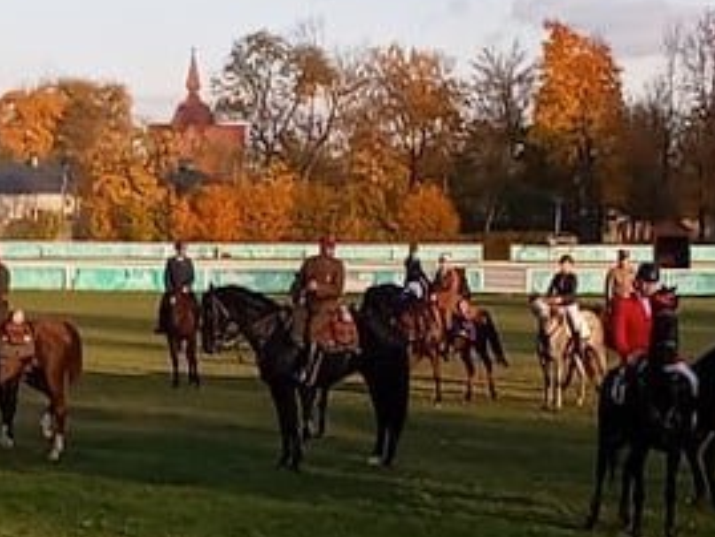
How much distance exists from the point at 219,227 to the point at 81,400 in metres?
53.6

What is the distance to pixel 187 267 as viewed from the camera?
2878 cm

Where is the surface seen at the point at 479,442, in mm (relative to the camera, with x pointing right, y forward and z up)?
(1408, 20040, -2005)

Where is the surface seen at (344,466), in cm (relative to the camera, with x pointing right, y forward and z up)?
(-13, 1791, -203)

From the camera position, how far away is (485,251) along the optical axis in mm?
68658

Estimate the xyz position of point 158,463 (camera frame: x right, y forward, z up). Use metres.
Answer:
(-2.05, 18.18, -2.02)

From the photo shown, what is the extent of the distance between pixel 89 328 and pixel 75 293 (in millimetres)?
17197

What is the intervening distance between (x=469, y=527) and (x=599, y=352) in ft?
34.9

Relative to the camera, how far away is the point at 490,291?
5782 centimetres

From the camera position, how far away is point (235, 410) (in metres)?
23.6

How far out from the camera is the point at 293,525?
14516 millimetres

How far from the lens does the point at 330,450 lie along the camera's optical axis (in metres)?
19.2

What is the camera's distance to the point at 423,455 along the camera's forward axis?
61.8 ft

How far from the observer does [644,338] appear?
2181cm

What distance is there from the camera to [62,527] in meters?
14.3

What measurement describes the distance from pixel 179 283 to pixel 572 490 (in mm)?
13045
